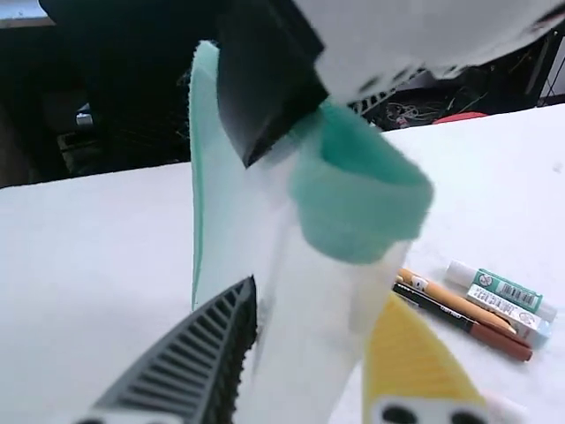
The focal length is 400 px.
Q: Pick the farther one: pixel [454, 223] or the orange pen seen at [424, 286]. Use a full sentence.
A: Of pixel [454, 223] and the orange pen seen at [424, 286], the one farther from the camera is pixel [454, 223].
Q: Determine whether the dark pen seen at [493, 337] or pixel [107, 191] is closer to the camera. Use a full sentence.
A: Depth-wise, of the dark pen seen at [493, 337] and pixel [107, 191], the nearer is the dark pen seen at [493, 337].
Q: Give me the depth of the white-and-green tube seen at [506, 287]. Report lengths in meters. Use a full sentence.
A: The camera sees the white-and-green tube seen at [506, 287] at a depth of 0.309 meters.
